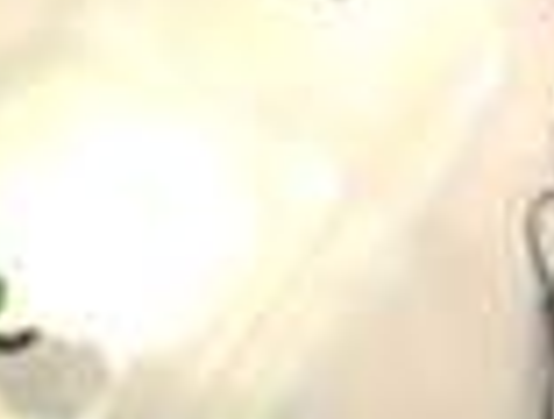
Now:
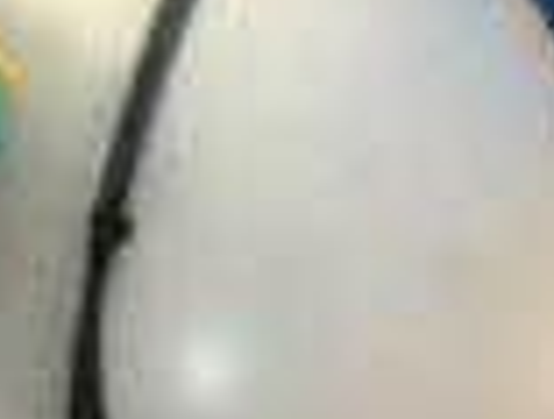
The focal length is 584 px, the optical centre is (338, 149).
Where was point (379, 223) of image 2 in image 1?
out of view
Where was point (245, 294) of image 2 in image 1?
out of view
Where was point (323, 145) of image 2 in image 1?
out of view
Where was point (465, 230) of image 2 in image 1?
out of view
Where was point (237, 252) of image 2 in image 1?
out of view
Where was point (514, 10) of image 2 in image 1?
out of view
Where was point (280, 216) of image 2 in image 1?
out of view
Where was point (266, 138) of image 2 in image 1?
out of view
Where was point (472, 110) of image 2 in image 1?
out of view
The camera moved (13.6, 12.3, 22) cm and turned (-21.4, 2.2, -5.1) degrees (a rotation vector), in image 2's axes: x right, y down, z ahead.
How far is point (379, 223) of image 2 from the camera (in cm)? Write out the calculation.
Same point in image 1: out of view, so can't triangulate
Depth by eye ≈ 18.4 cm
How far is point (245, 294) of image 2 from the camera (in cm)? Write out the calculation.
Same point in image 1: out of view, so can't triangulate
Depth by eye ≈ 16.7 cm
